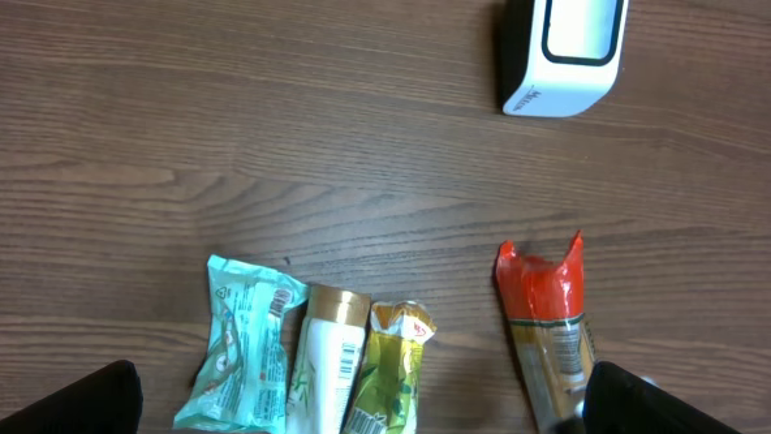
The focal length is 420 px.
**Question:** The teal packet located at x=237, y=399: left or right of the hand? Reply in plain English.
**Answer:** From the hand's current position, the teal packet located at x=237, y=399 is to the left.

